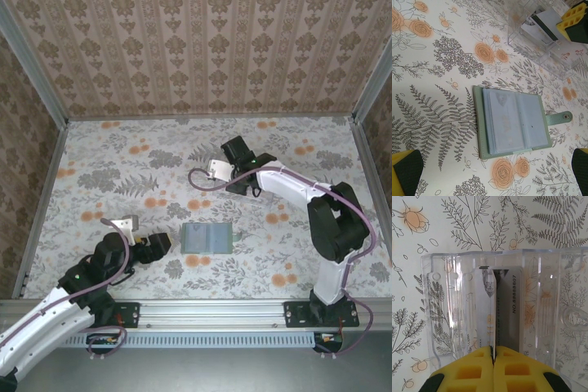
sensor-to-card holder at column 515, row 122 distance:
0.253m
viewer distance to the spot at pixel column 475, row 96:
0.231m
the spot at pixel column 424, row 182/the spot at pixel column 551, row 87 closer to camera:
the spot at pixel column 424, row 182
farther from viewpoint the spot at pixel column 543, row 165 vs the spot at pixel column 504, row 154:
the spot at pixel column 543, row 165
the spot at pixel column 525, row 41 distance from lens:
0.352m
